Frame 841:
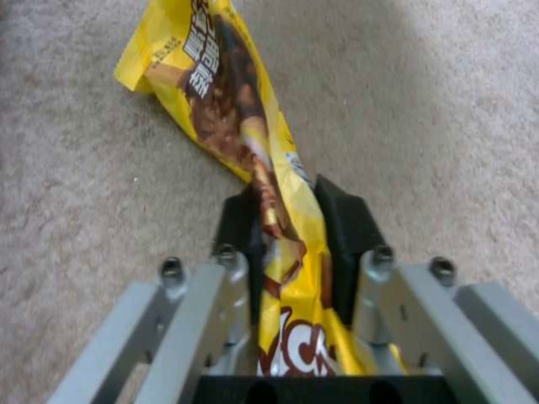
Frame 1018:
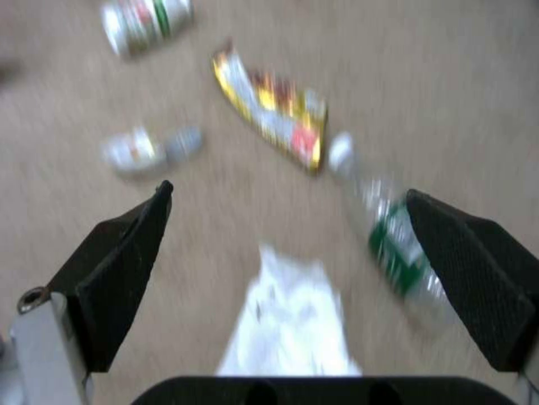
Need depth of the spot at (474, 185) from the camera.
35.5 centimetres.

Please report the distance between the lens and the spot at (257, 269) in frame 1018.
28.6 centimetres.

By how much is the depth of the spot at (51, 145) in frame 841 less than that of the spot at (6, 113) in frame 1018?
23.0 centimetres.

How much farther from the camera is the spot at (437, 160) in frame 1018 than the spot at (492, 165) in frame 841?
20.5 centimetres.

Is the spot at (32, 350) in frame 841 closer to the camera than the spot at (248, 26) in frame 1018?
Yes.

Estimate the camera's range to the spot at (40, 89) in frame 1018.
38.0 centimetres.

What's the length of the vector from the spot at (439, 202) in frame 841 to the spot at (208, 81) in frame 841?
12.9 centimetres.

